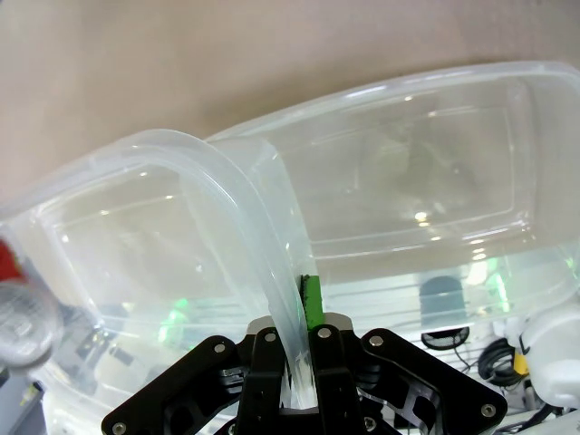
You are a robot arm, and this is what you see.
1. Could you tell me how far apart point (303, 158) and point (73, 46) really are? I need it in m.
roughly 0.329 m
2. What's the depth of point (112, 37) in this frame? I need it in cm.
roughly 29.3 cm
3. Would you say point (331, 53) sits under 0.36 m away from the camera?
yes
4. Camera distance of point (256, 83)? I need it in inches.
roughly 11.5 in
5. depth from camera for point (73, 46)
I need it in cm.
roughly 30.8 cm
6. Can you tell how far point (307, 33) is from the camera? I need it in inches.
roughly 10.1 in
